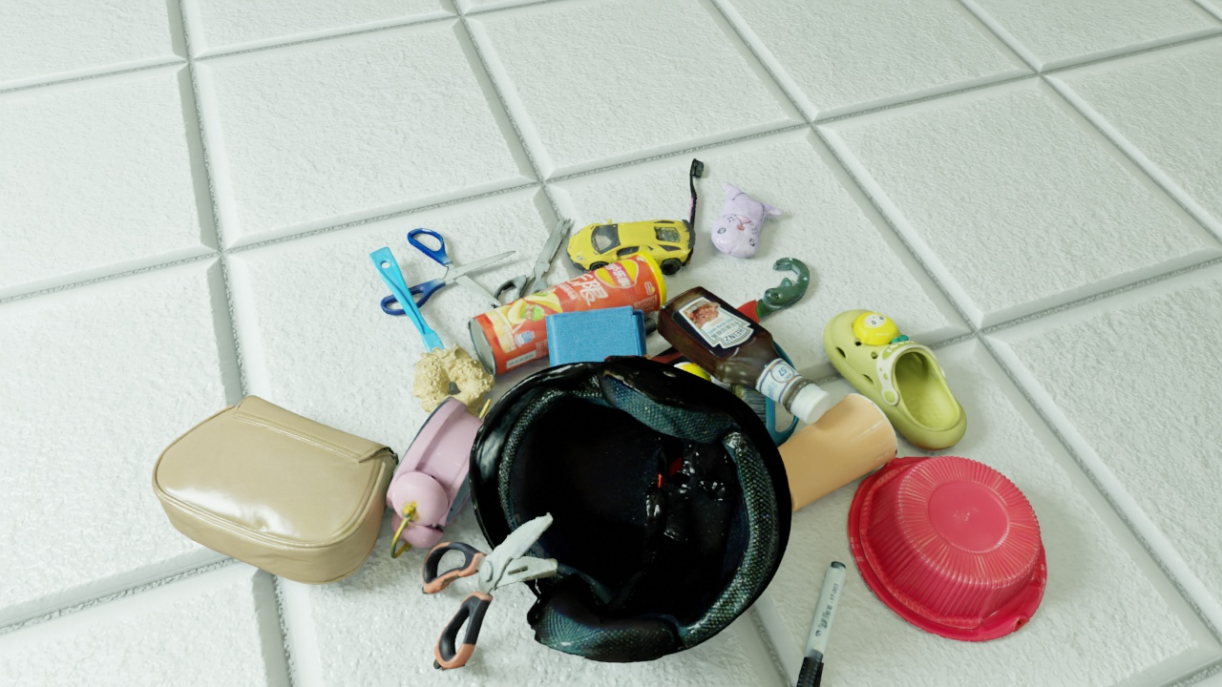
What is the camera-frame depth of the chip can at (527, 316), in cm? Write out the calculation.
Edges: (474, 349), (662, 273)
Real span across the line of sight ~ 22.3 cm
Apparent span = sqrt((662 - 474)**2 + (349 - 273)**2) = 203 px
Focal length ~ 880 px
Depth = focal length * real span / apparent span = 880 * 22.3 / 203 = 96.7 cm
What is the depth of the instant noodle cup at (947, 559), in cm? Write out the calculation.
Edges: (850, 548), (1044, 548)
Real span across the line of sight ~ 18.4 cm
Apparent span = 1044 - 850 = 194 px
Depth = focal length * real span / apparent span = 880 * 18.4 / 194 = 83.5 cm
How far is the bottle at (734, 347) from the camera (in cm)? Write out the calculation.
Edges: (667, 302), (824, 412)
Real span across the line of sight ~ 19.5 cm
Apparent span = sqrt((824 - 667)**2 + (412 - 302)**2) = 192 px
Depth = focal length * real span / apparent span = 880 * 19.5 / 192 = 89.4 cm
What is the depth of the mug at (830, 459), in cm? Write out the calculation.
Edges: (787, 478), (887, 417)
Real span across the line of sight ~ 11.6 cm
Apparent span = sqrt((887 - 787)**2 + (478 - 417)**2) = 117 px
Depth = focal length * real span / apparent span = 880 * 11.6 / 117 = 87.2 cm
